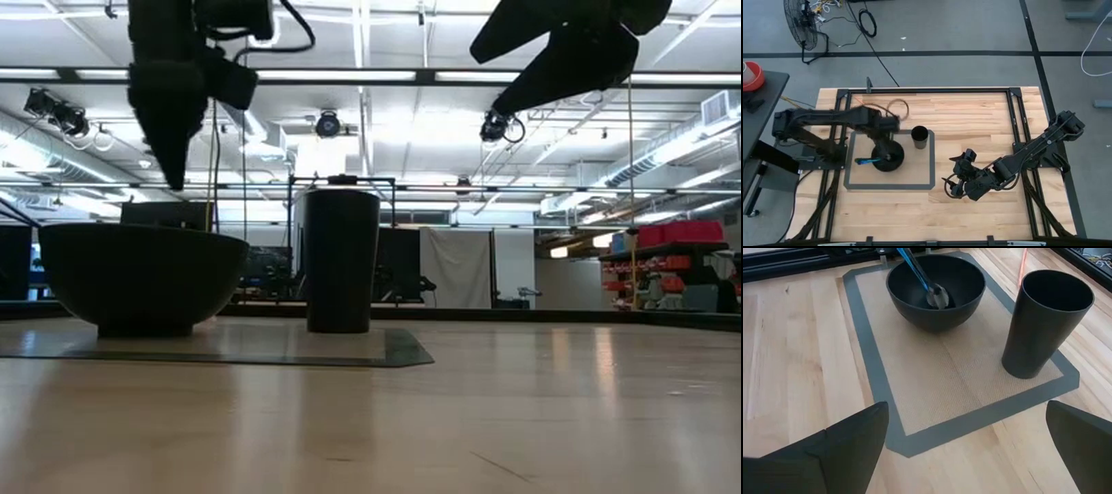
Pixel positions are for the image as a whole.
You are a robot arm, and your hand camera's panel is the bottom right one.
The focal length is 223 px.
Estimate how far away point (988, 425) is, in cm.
28.1
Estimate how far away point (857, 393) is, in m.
0.30
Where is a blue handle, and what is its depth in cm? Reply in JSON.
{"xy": [912, 267], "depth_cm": 35.8}
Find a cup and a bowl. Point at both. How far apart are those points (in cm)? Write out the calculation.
Cup: at (1044, 322), depth ≈ 23.1 cm
Bowl: at (935, 321), depth ≈ 30.9 cm
Difference in the image plane ≈ 12.0 cm
Depth difference = 30.9 - 23.1 = 7.8 cm
Straight-line distance = √(difference in the image plane² + depth difference²) = √(12.0² + 7.8²) = 14.3 cm
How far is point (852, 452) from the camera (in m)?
0.07
